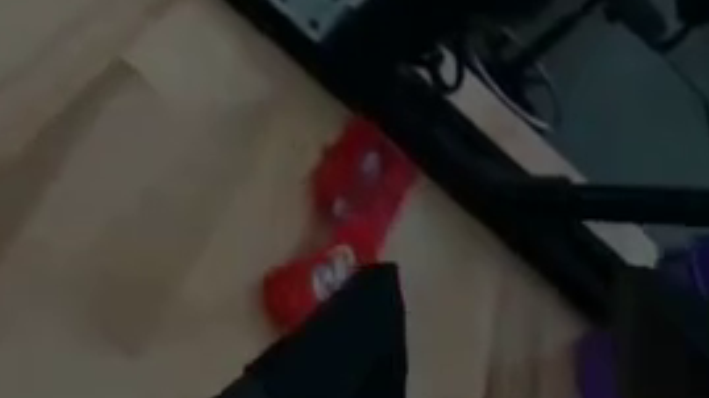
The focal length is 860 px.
<question>Which is the more distant of the spot at pixel (x=583, y=254) and the spot at pixel (x=222, y=175)?</question>
<answer>The spot at pixel (x=583, y=254).</answer>
<question>Checking: how far is the spot at pixel (x=623, y=249) from my camera right now, in millimetres? No need to be exact.</question>
<answer>705 mm.</answer>
<question>Quick one: depth of the spot at pixel (x=46, y=293), in millimetres? No need to be exact.</question>
<answer>358 mm.</answer>
